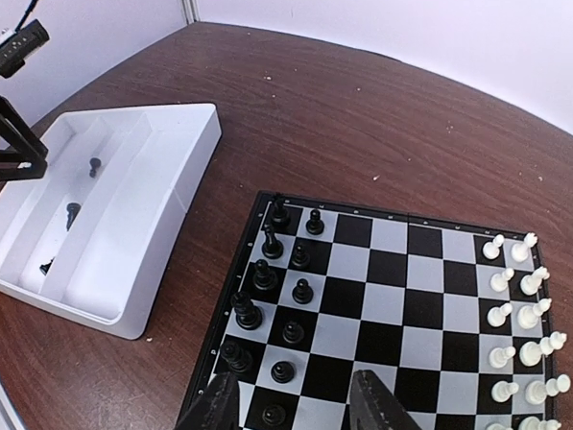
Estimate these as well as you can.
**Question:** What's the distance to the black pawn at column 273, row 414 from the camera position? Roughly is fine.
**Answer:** 0.19 meters.

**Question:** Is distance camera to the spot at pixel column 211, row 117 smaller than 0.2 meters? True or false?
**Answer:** False.

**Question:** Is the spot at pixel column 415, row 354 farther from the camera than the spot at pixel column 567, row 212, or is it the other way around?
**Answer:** The spot at pixel column 567, row 212.

